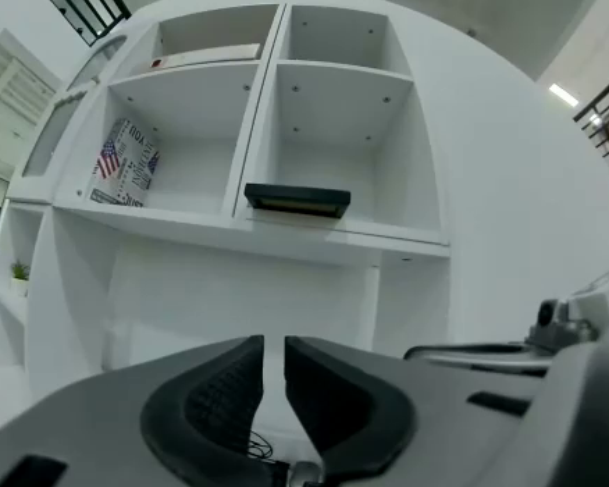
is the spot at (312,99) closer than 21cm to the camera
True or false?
false
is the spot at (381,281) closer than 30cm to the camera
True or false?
false
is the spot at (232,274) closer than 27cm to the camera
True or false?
false
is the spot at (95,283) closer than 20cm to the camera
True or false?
false
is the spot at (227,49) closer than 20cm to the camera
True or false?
false
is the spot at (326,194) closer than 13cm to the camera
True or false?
false
